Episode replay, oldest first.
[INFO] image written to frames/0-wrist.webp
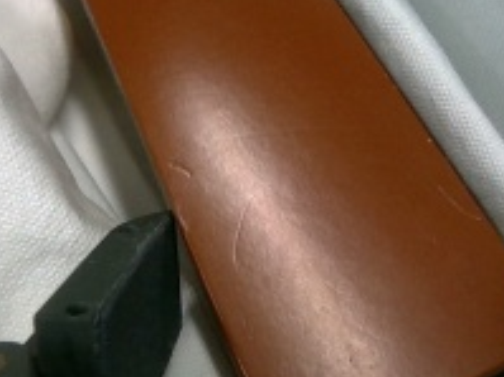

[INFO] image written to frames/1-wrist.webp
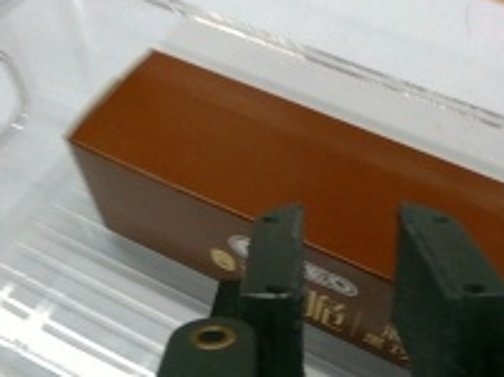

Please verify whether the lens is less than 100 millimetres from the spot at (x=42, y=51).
No.
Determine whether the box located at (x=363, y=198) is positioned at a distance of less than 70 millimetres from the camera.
No.
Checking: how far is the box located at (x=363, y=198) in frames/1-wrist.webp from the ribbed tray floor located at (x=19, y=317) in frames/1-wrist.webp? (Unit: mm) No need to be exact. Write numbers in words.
One hundred twenty-nine millimetres.
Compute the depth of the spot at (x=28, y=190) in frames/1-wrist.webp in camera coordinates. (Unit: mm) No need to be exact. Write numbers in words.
Two hundred thirty-three millimetres.
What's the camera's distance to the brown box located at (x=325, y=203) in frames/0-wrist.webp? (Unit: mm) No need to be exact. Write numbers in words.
Ninety millimetres.
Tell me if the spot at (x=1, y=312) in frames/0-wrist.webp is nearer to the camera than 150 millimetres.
Yes.
